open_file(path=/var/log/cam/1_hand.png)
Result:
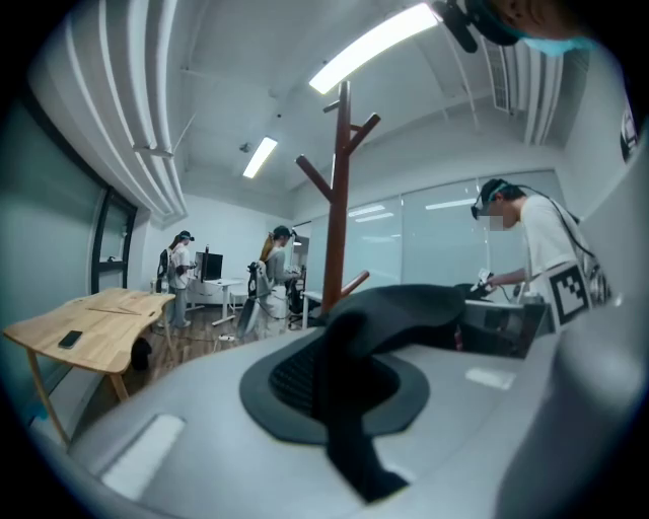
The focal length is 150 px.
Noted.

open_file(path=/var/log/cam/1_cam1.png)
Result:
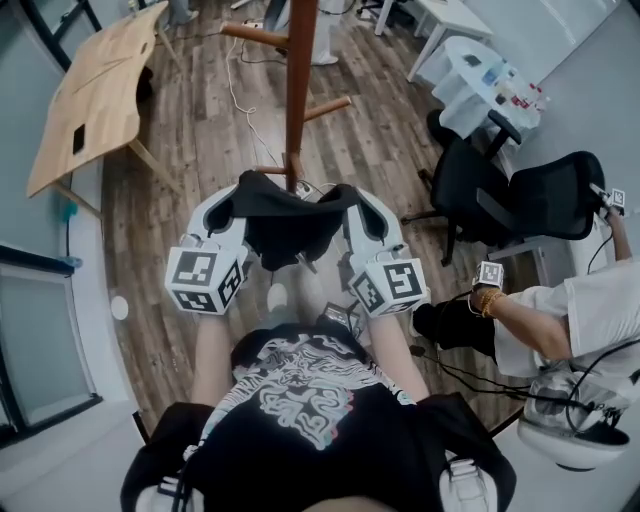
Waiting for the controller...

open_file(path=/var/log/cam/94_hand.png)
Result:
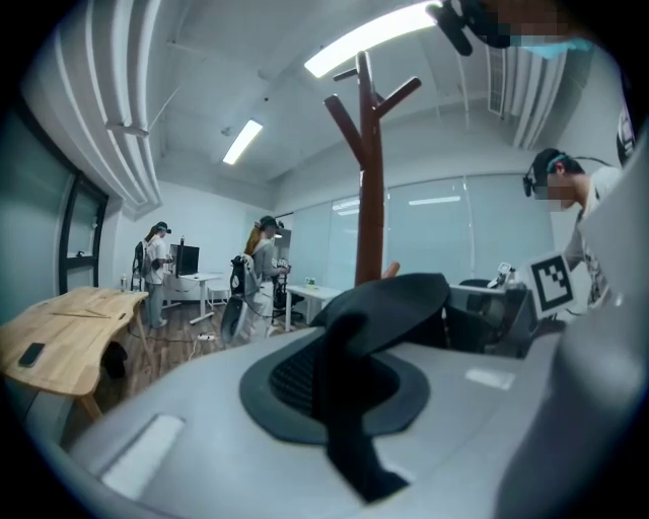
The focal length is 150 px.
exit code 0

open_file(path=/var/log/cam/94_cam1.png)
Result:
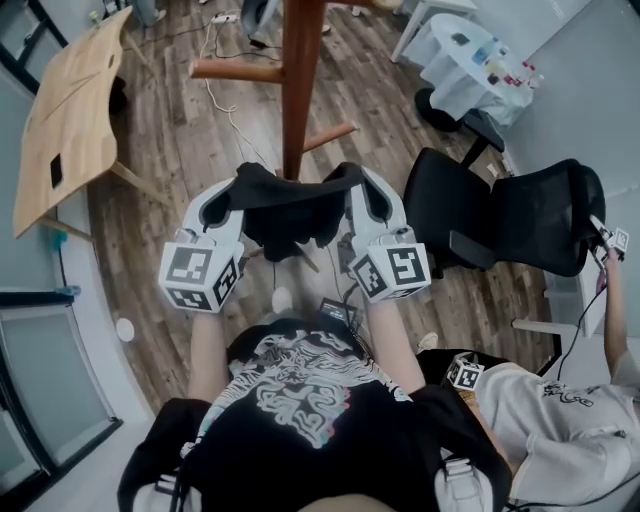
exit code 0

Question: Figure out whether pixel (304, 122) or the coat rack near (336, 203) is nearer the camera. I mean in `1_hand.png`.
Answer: The coat rack near (336, 203).

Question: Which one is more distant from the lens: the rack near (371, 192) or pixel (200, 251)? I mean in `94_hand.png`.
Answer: Pixel (200, 251).

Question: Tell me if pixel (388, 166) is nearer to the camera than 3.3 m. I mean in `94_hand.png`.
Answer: Yes.

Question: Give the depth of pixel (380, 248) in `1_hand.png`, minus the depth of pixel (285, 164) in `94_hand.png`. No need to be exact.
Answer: -1.0 m.

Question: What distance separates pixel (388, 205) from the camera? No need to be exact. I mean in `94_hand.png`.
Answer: 2.2 m.

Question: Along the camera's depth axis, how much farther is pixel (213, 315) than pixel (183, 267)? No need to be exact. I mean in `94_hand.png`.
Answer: 0.5 m.

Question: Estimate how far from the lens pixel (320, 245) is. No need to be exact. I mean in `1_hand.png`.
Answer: 3.6 m.

